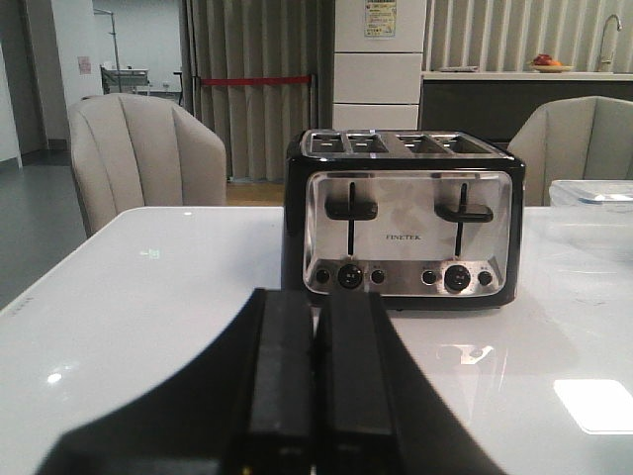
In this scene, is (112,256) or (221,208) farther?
(221,208)

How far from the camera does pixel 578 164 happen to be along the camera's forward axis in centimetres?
165.3

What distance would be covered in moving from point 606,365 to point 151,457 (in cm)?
50.0

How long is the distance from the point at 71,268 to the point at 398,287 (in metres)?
0.435

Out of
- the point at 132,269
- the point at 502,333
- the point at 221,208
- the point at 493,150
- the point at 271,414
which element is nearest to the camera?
the point at 271,414

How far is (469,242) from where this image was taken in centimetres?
51.5

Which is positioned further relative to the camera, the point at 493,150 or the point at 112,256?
the point at 112,256

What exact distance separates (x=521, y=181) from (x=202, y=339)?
36.2 cm

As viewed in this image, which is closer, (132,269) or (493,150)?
(493,150)

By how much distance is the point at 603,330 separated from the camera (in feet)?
1.681

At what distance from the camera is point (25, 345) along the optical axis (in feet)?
1.557

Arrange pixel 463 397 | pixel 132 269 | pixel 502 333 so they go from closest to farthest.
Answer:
pixel 463 397 → pixel 502 333 → pixel 132 269

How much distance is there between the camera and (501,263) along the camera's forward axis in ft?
1.703

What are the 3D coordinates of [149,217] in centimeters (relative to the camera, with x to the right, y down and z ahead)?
(-29.6, 0.3, 86.2)

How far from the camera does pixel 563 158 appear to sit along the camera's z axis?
5.427ft

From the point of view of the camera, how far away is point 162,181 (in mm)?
1561

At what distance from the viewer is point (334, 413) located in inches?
2.90

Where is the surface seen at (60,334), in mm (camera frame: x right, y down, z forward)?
(-259, 121, 495)

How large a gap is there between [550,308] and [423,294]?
160 millimetres

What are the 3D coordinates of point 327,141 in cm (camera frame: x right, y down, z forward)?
(1.4, -9.7, 63.0)

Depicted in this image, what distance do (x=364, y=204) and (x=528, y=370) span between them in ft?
0.709

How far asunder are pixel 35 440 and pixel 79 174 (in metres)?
1.045

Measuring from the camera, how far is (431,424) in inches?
2.87
